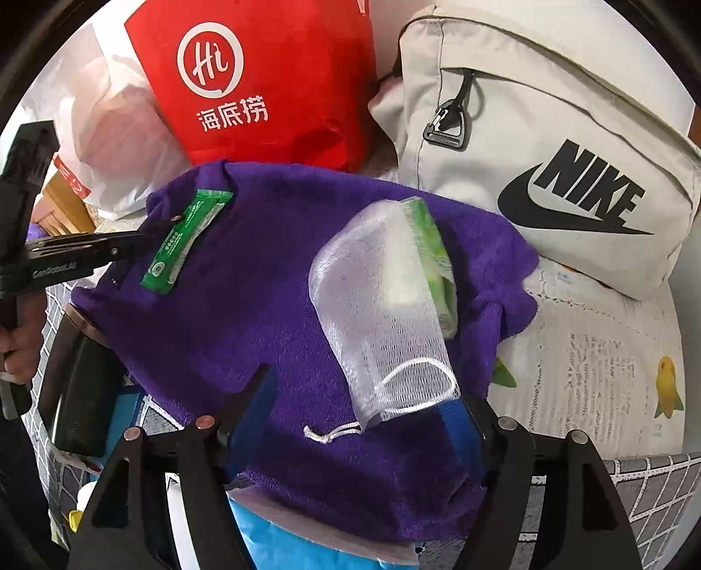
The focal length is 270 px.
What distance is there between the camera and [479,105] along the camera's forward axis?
0.439ft

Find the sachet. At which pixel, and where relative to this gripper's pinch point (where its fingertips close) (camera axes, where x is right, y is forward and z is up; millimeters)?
(186,241), offset (-168, 95, 92)

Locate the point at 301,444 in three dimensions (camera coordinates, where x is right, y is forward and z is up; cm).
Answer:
(-3.1, 13.7, -8.4)

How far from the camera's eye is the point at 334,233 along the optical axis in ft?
0.690

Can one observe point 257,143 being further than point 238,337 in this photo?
Yes

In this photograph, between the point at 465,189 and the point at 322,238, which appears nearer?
the point at 465,189

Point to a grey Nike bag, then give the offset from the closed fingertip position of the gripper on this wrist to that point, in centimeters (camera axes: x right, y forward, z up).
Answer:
(548, 154), offset (12.4, -0.5, 13.1)

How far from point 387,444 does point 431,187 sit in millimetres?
177

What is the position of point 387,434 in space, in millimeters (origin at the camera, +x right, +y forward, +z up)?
(17, 136, -75)

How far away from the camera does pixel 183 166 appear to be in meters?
0.287

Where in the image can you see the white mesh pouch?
[381,316]

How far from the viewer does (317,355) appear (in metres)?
0.164

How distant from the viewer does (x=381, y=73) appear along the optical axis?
0.212 m

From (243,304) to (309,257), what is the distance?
0.200ft

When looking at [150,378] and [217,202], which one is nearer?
[150,378]

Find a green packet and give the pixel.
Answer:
(432,259)

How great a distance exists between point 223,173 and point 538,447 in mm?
328

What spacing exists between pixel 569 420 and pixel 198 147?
0.442m

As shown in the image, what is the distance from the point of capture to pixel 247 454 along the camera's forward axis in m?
0.073

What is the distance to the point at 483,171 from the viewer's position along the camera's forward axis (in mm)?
155

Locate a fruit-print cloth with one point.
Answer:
(592,373)

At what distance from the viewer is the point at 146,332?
18.3 cm
